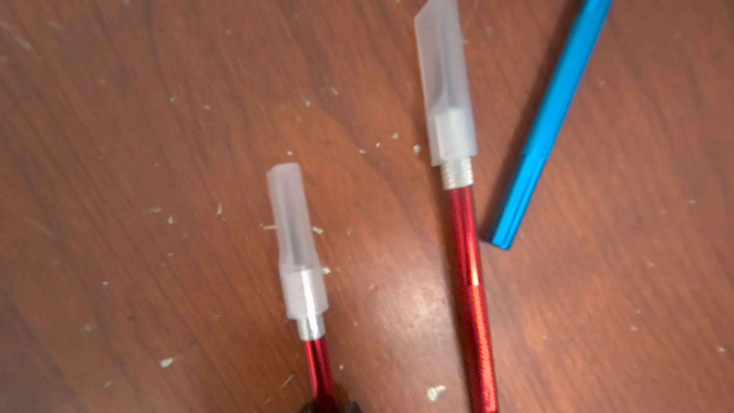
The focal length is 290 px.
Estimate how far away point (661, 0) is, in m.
0.092
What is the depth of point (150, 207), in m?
0.089
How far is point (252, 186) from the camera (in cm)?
9.0
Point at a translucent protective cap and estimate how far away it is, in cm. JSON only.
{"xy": [448, 110], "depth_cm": 8.1}
